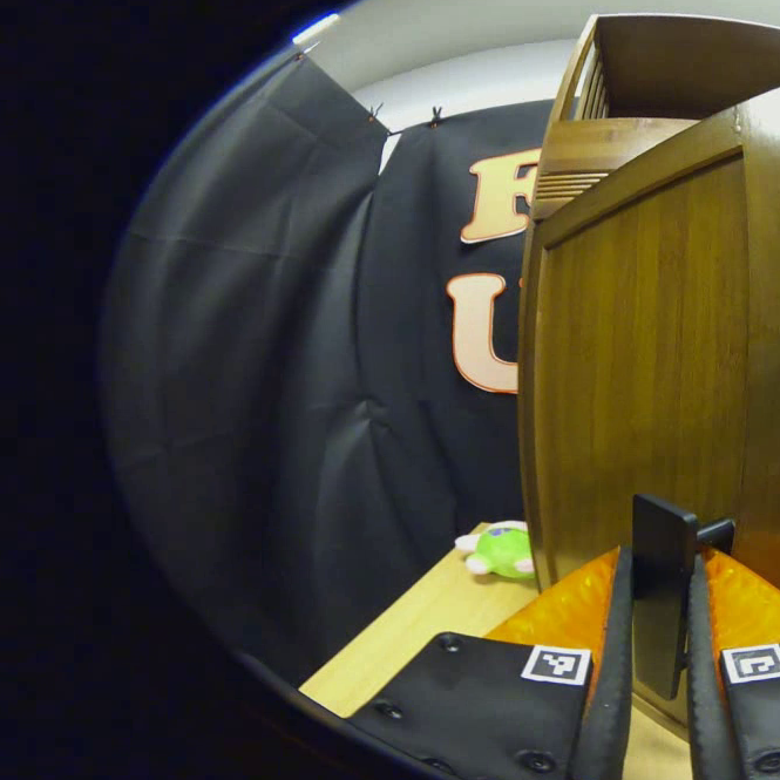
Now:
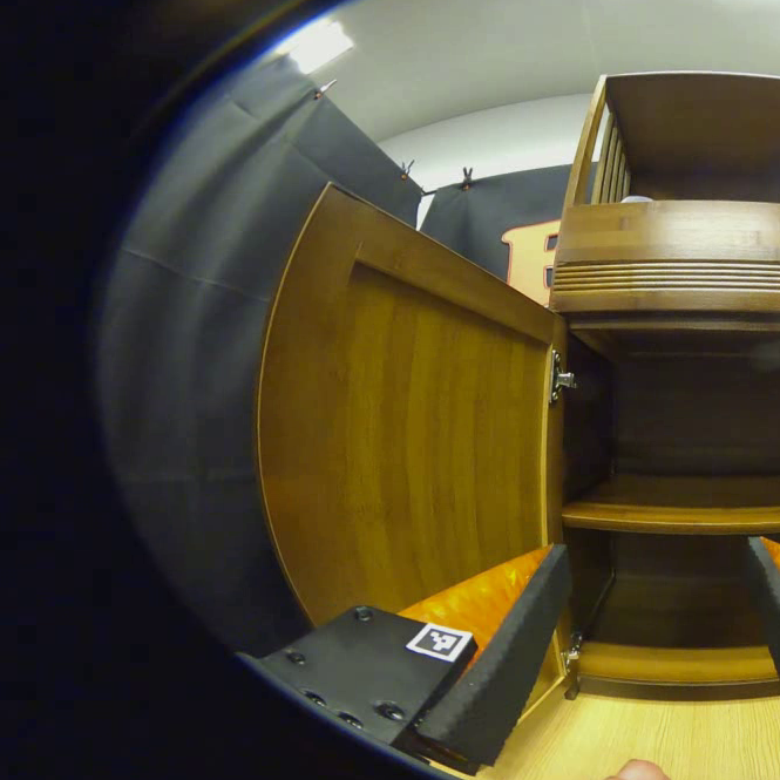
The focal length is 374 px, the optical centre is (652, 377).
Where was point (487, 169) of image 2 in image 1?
[457, 107]
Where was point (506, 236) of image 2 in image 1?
[475, 167]
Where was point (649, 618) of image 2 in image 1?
hidden
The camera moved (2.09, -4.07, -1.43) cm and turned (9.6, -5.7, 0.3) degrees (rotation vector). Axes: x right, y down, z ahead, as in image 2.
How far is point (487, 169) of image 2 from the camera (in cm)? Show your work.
In image 1: (457, 107)
Lens distortion: too large to triangulate
Depth by eye ≈ 113.7 cm
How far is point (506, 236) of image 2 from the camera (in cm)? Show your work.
In image 1: (475, 167)
Lens distortion: too large to triangulate
Depth by eye ≈ 101.7 cm
